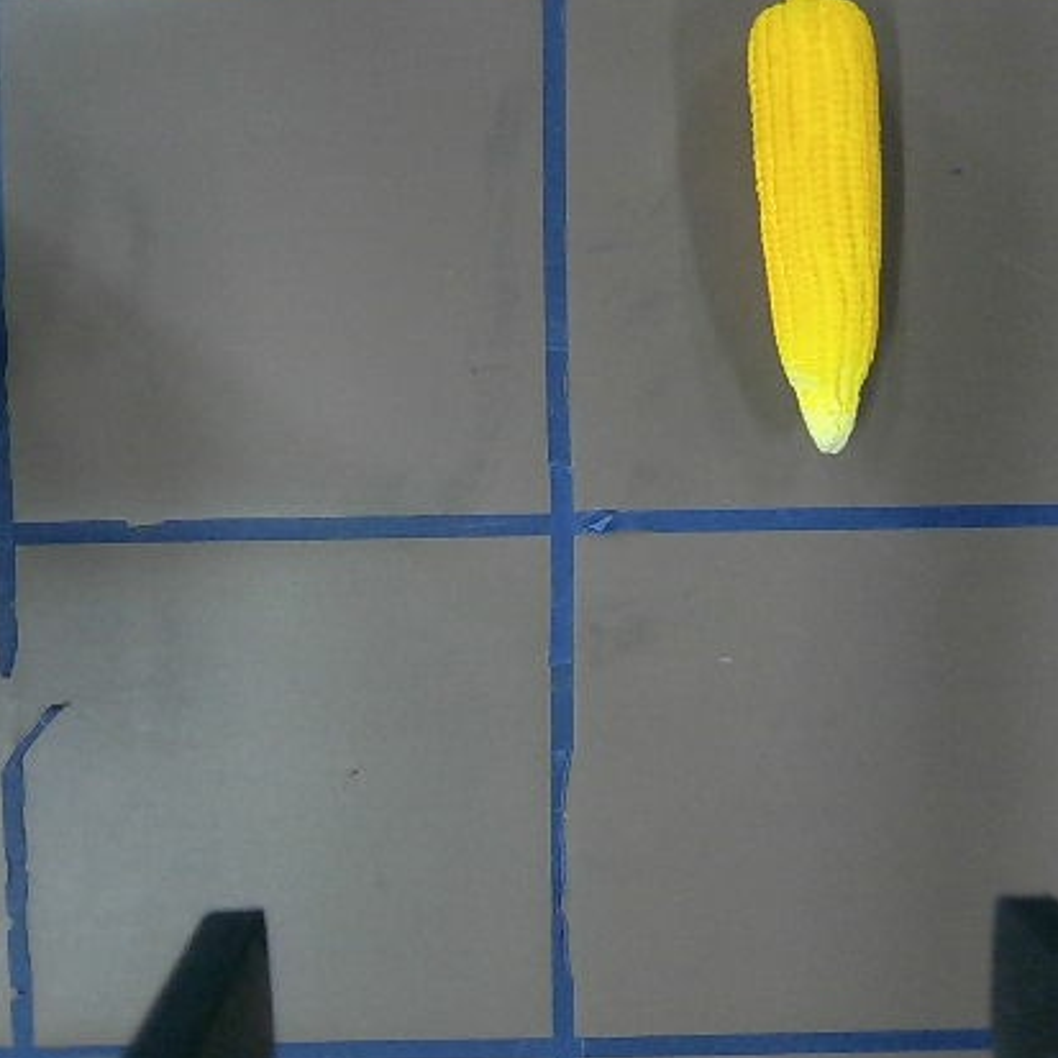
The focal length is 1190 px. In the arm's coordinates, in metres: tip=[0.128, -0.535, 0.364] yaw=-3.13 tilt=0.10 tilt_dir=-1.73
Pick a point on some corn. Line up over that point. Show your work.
Corn: at (813, 57)
Going straight down, the gripper lands at: (557, 632)
Offset right in the image ≈ 0.106 m
Offset up in the image ≈ 0.232 m
Image right, in the arm's axes = (cos(yaw), sin(yaw)) = (cos(-3.13), sin(-3.13)) = (-1.000, -0.012)
Image up, in the arm's axes = (-sin(yaw), cos(yaw)) = (0.012, -1.000)
Move = offset right × image right + offset up × image up = 0.106 × (-1.000, -0.012) + 0.232 × (0.012, -1.000) = (-0.103, -0.233) m
Target = tip + move = (0.128, -0.535) + (-0.103, -0.233) = (0.025, -0.768) m
Length of the move = √((-0.103)² + (-0.233)²) = 0.255 m
Lined up before moving (within 0.02 m)? 0.255 ≥ 0.02, so no
